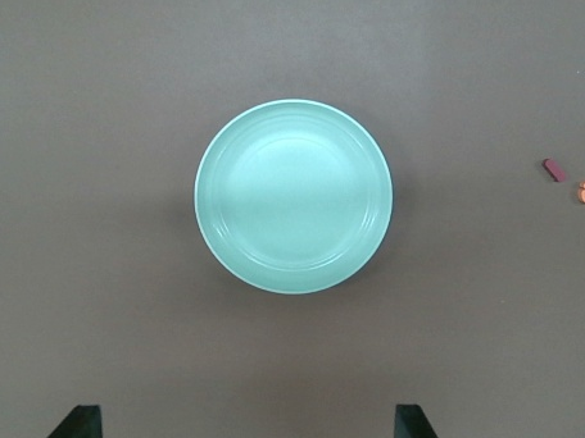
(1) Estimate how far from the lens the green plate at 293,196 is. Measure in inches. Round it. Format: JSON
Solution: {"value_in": 20}
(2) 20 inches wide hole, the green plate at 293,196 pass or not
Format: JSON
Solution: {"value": true}
